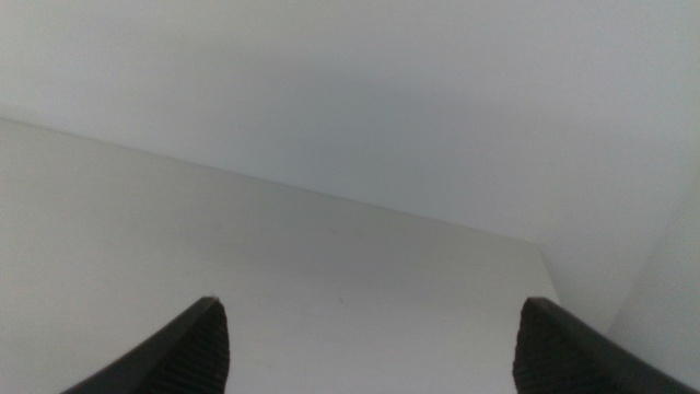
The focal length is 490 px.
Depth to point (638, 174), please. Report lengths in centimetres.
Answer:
61.9 cm
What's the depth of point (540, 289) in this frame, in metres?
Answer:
0.562 m
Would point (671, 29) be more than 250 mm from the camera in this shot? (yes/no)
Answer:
Yes
